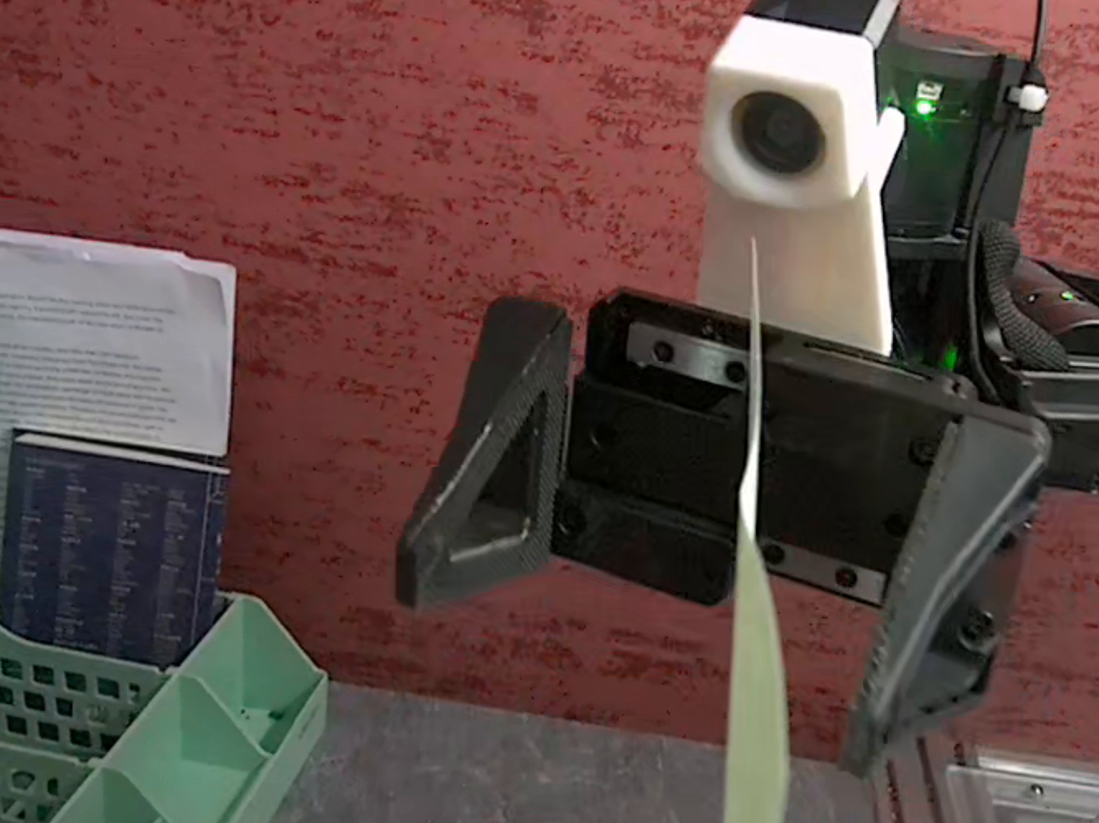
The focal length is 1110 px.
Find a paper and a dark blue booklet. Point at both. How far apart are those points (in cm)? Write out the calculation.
Paper: pixel (20, 329), depth ~ 69.2 cm
Dark blue booklet: pixel (108, 507), depth ~ 70.3 cm
Offset across the image ~ 11.6 cm
Depth offset = 70.3 - 69.2 = 1.1 cm
Straight-line distance = sqrt(offset across the image**2 + depth offset**2) = sqrt(11.6**2 + 1.1**2) = 11.7 cm
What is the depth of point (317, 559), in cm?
83.4
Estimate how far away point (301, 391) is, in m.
0.78
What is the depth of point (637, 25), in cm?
69.3
